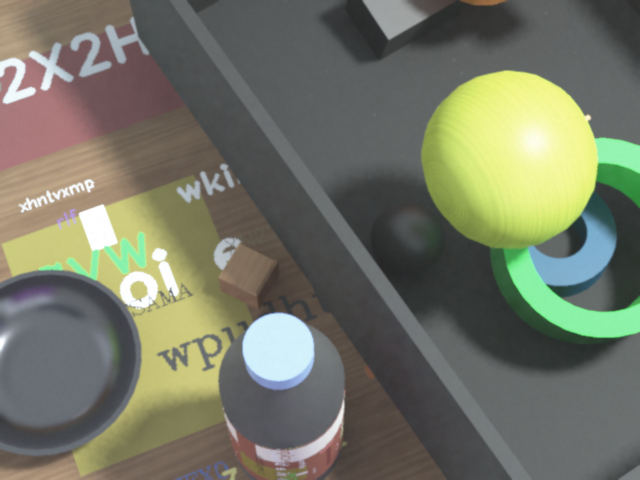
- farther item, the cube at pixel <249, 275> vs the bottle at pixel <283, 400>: the cube
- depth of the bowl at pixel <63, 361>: 30.0 inches
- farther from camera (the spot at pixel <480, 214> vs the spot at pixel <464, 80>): the spot at pixel <464, 80>
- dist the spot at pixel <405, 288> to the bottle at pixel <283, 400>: 6.8 inches
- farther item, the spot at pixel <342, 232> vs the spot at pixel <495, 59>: the spot at pixel <495, 59>
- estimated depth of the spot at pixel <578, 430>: 29.4 inches
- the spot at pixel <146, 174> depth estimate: 31.8 inches
